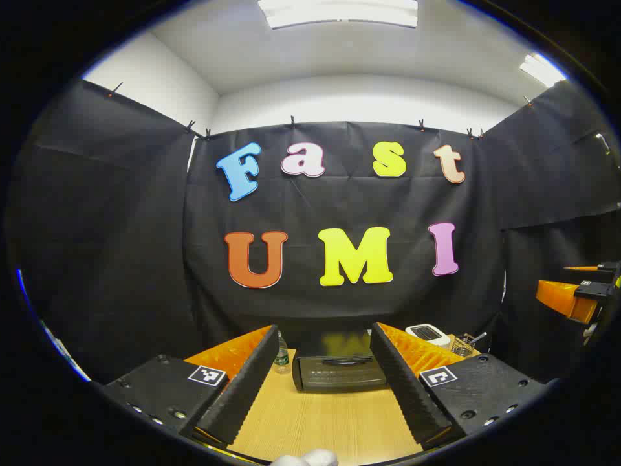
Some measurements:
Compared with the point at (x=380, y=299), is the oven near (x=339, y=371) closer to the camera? yes
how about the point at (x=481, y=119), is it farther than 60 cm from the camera yes
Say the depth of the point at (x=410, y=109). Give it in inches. 40.3 in, roughly.
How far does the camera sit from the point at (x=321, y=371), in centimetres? The point at (x=321, y=371) sits about 45.2 cm away.
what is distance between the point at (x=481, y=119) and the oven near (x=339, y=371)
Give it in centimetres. 201.2 cm or so.
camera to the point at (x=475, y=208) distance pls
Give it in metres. The camera is 0.814 m from the point at (x=475, y=208).
